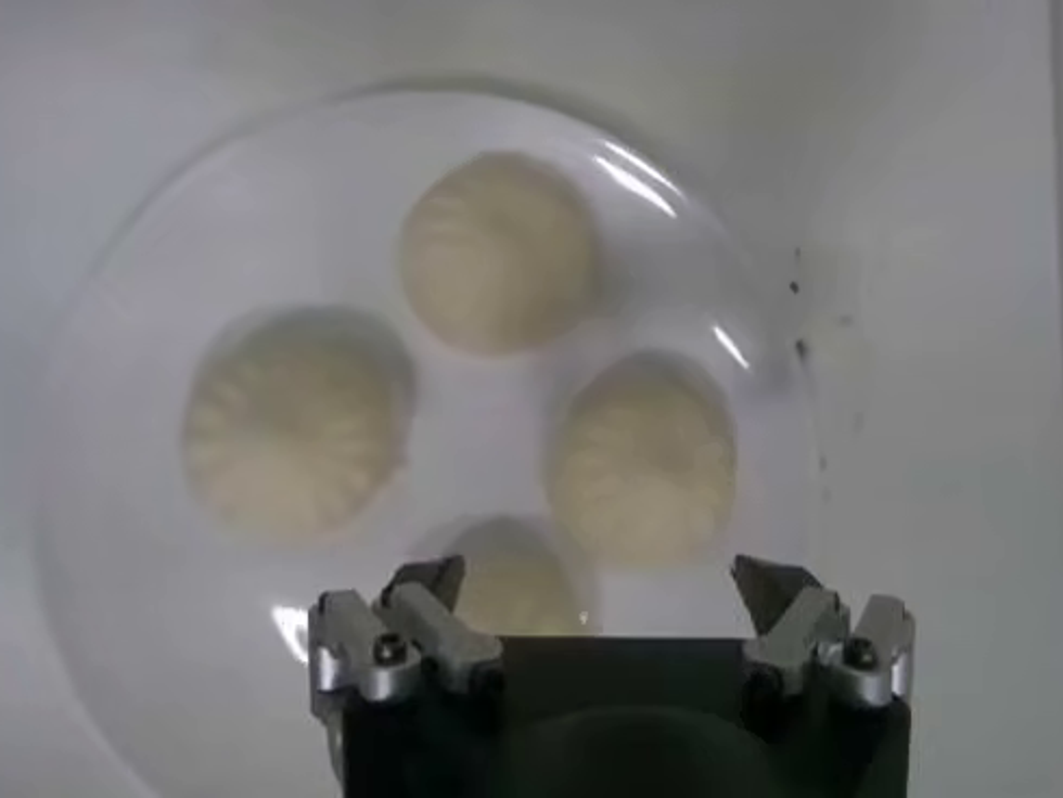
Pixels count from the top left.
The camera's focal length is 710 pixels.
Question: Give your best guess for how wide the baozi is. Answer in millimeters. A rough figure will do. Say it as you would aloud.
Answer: Eighty-two millimetres

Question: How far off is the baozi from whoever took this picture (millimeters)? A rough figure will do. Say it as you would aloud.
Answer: Three hundred one millimetres

